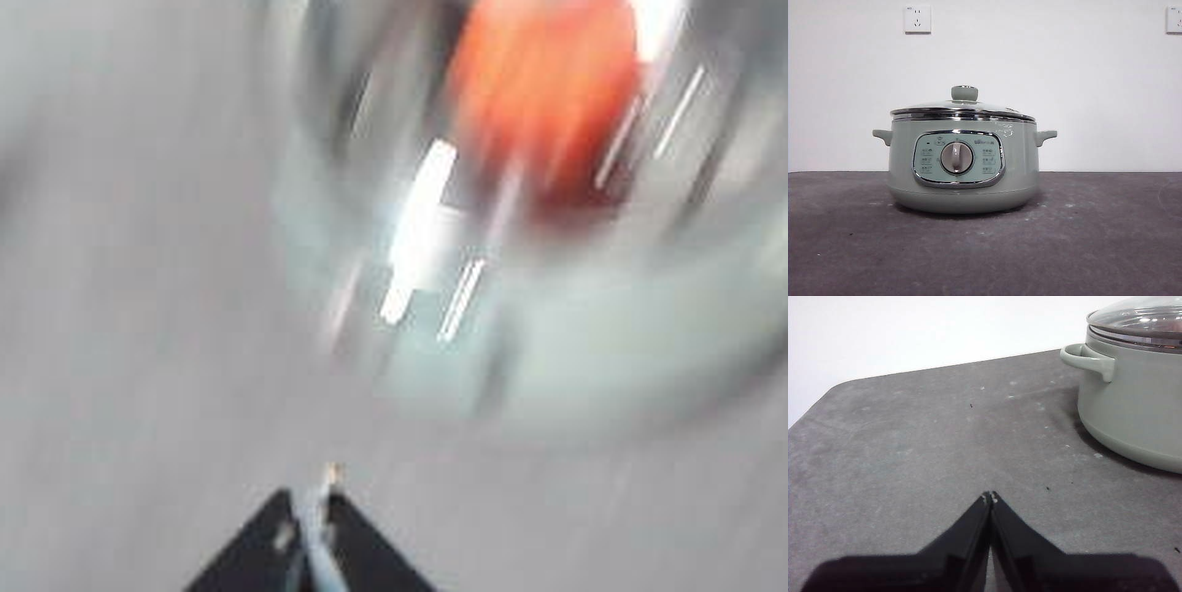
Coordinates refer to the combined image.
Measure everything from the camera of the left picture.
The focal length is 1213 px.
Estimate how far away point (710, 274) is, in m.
0.423
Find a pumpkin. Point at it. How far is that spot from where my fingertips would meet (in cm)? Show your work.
Where the fingertips would meet: pixel (305, 521), depth ≈ 13.4 cm
Pumpkin: pixel (543, 74), depth ≈ 48.6 cm
Forward = object depth − fingertip depth = 48.6 − 13.4 = 35.2 cm
Right of the fingertips ≈ 9.5 cm
Down from the fingertips ≈ -11.0 cm
Distance = √(forward² + right² + down²) = √(35.2² + 9.5² + (-11.0)²) = 38.1 cm
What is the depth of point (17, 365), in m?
0.596
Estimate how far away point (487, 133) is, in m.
0.518
